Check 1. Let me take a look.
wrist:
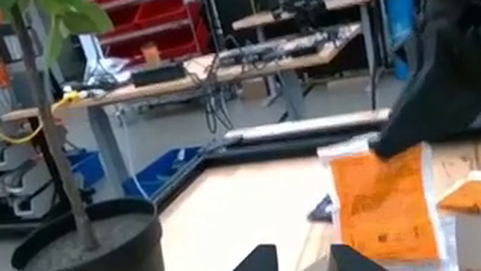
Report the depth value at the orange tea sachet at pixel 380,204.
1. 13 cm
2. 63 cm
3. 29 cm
3

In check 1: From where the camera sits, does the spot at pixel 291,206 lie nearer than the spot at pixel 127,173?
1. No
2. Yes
2

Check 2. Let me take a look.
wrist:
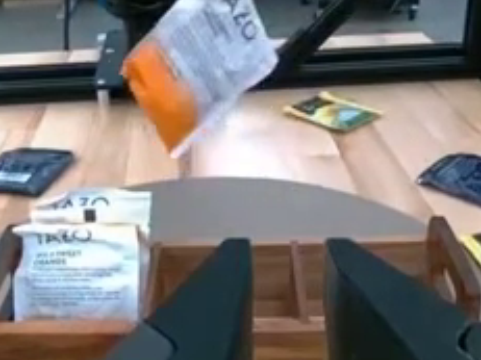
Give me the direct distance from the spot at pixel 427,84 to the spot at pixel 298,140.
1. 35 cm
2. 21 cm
2

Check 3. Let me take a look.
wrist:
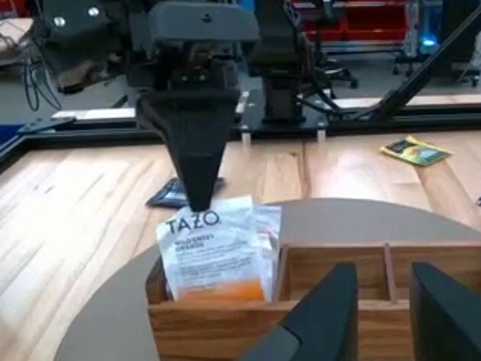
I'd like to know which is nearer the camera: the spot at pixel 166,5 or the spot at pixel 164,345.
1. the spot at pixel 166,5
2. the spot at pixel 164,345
1

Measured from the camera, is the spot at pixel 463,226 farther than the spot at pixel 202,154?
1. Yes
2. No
1

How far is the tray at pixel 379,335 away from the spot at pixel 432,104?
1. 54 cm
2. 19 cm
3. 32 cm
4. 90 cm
1

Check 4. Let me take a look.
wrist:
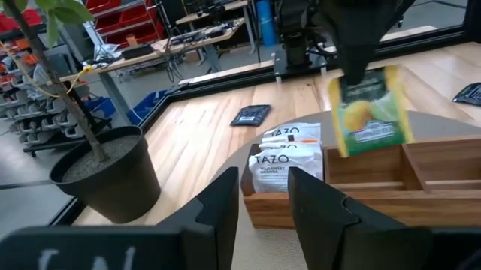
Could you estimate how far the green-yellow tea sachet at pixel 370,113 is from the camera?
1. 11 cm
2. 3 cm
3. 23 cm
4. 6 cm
3

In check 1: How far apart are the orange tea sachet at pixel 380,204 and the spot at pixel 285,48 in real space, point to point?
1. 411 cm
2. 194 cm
2

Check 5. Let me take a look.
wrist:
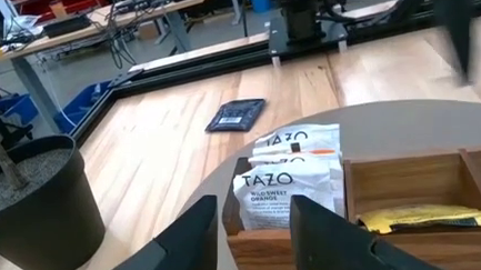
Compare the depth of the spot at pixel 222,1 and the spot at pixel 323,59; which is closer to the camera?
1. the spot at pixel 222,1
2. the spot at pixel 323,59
2

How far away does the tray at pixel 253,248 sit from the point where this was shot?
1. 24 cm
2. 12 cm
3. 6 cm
1

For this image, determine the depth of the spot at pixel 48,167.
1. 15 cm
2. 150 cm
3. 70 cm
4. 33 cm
4

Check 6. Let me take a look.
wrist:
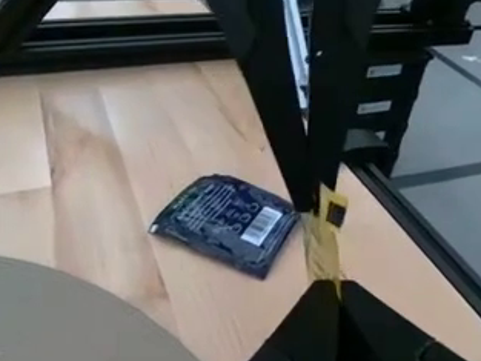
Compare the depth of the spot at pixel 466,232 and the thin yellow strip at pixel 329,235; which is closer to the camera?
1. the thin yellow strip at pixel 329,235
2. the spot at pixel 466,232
1

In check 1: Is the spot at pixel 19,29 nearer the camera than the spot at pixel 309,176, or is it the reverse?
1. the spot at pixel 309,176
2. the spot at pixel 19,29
2

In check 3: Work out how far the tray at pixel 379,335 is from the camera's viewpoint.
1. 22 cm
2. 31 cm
2

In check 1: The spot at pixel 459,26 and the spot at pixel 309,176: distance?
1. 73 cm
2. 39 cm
2

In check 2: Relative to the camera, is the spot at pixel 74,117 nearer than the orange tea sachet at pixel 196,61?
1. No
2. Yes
1

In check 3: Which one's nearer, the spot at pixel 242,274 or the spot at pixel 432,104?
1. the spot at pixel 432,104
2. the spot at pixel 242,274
2

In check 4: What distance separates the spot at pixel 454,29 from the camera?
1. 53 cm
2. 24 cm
1

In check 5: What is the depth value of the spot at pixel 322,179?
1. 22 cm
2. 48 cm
1

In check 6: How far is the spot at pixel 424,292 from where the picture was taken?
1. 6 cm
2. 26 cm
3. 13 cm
2

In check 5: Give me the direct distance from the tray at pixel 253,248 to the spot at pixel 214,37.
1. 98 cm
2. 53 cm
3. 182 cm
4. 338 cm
4

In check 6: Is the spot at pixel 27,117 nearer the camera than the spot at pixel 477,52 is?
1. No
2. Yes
2

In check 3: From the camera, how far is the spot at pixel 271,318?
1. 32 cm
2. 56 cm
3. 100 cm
1

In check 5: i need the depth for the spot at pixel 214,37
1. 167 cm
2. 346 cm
2

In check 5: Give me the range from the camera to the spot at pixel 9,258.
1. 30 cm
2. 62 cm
1

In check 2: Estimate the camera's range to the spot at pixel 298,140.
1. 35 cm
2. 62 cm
2

